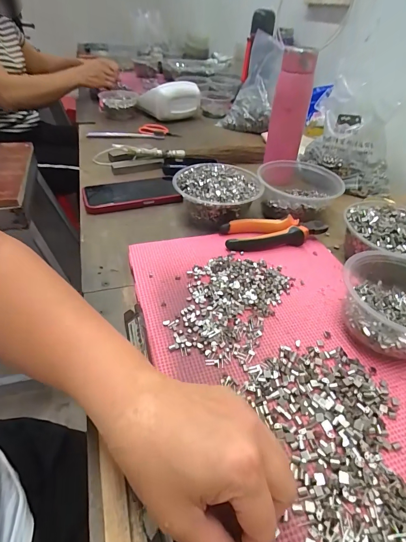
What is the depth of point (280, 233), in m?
0.427
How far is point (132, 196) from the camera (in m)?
0.528
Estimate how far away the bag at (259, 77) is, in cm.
83.1
